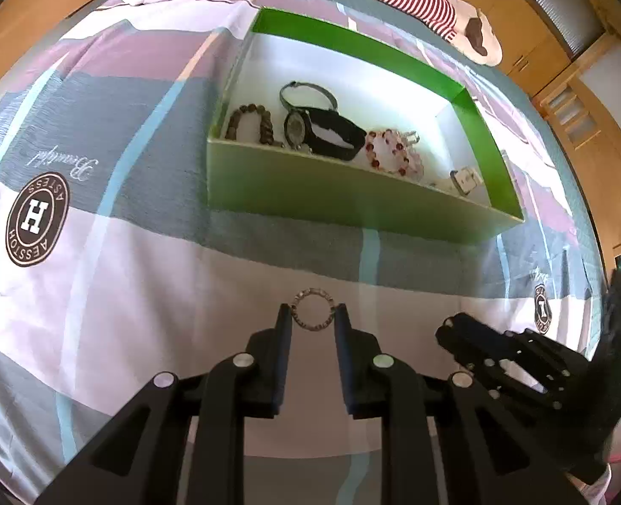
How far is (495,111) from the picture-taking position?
1.512ft

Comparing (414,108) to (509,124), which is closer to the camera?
(414,108)

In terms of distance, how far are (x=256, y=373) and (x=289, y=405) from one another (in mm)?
90

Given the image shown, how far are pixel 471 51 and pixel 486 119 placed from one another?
503 millimetres

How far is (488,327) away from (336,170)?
159 mm

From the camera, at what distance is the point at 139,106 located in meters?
0.171

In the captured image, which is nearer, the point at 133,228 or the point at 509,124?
the point at 133,228

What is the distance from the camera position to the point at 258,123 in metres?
0.202

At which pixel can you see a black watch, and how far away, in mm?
(333, 134), 226 mm

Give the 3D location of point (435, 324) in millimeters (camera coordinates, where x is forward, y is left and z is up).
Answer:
(201, -107, -62)

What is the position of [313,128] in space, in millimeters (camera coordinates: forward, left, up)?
(220, -3, 112)

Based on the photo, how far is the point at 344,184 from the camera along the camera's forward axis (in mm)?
144

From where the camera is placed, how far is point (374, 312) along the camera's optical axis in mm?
185

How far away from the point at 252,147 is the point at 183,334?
0.113m

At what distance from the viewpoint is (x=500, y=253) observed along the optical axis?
26.5cm

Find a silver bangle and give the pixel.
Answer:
(306, 90)

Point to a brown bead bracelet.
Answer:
[250,121]

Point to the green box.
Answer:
(346, 191)

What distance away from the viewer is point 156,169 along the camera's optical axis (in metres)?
0.162

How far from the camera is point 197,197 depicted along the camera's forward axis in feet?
0.545

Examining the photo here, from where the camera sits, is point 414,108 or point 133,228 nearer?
point 133,228

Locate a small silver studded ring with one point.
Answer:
(313,292)
